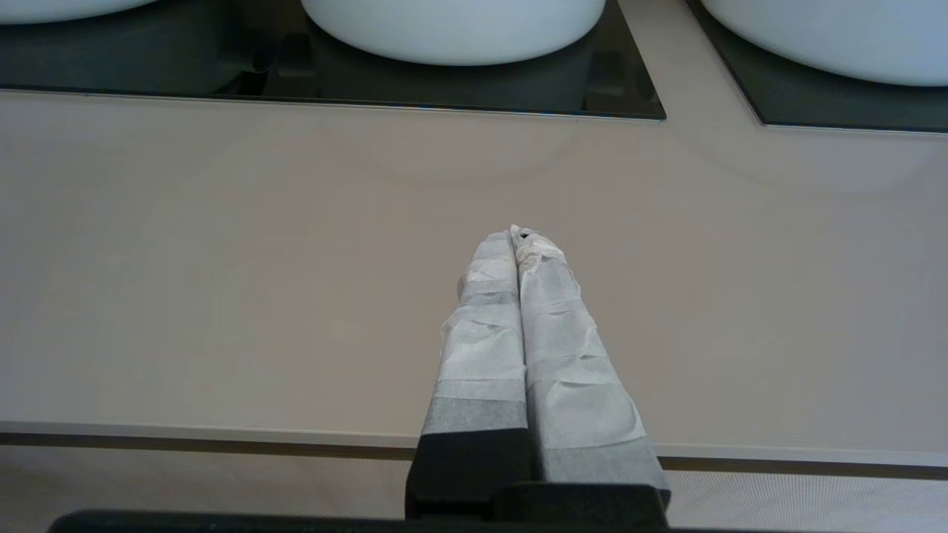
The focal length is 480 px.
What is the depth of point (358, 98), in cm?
35.4
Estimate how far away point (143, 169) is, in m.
0.296
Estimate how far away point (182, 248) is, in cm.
25.7
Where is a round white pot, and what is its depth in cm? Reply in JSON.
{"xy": [435, 32], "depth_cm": 37.5}
